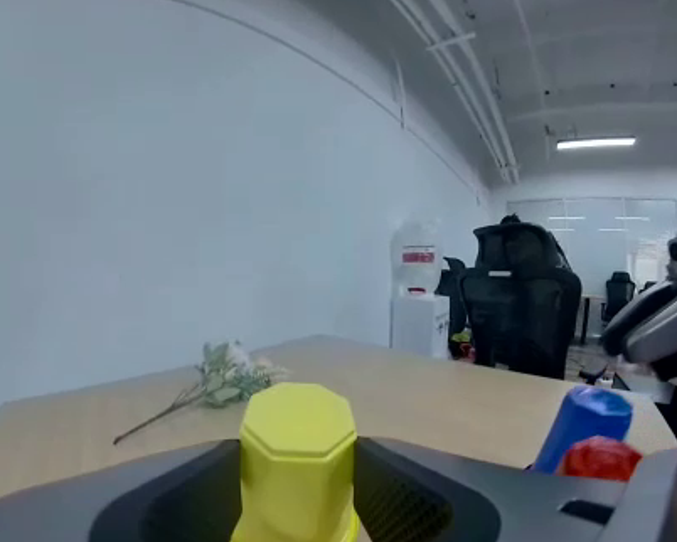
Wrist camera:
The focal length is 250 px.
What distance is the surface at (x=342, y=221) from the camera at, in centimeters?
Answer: About 129.9 cm from the camera.
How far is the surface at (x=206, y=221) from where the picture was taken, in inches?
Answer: It's 30.3 in away.
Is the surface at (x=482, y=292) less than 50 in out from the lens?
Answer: Yep
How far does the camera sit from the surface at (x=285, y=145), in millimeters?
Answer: It's roughly 1046 mm from the lens.
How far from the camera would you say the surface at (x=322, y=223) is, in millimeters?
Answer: Its depth is about 1189 mm.
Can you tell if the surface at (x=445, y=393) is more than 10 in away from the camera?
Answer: Yep
